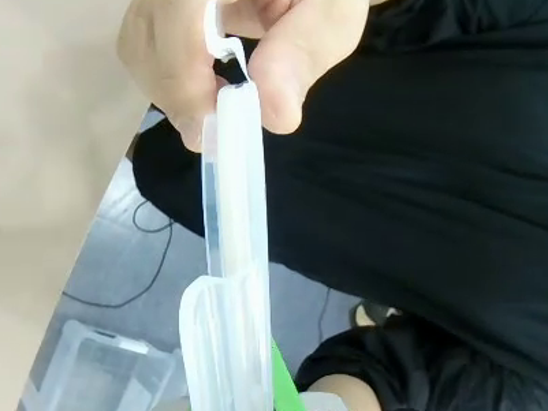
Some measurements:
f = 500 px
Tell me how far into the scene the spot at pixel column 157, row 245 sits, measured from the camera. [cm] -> 160.8
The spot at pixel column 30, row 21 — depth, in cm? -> 45.8
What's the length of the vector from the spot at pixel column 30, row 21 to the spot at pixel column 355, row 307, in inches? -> 79.9
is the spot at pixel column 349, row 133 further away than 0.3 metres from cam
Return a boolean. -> True
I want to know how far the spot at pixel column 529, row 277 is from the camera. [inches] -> 15.6
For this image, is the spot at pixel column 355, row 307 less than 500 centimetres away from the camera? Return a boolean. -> True
